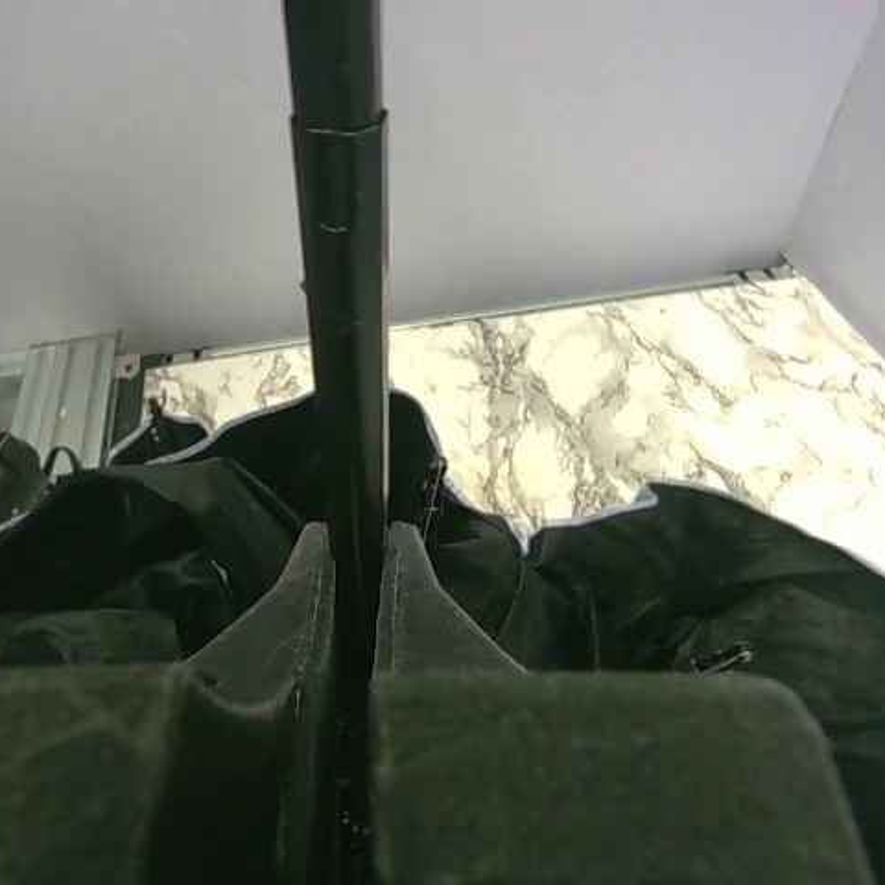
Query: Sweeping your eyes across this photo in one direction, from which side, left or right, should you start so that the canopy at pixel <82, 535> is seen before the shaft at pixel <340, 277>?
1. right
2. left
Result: 2
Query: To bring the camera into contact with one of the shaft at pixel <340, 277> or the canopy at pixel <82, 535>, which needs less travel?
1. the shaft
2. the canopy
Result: 1
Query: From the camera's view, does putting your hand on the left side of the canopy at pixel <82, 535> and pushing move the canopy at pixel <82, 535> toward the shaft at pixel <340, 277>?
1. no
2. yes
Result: 2
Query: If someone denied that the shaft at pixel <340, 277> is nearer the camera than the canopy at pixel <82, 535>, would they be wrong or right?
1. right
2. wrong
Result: 2
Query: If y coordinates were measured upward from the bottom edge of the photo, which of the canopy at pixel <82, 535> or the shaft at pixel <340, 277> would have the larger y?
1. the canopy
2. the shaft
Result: 2
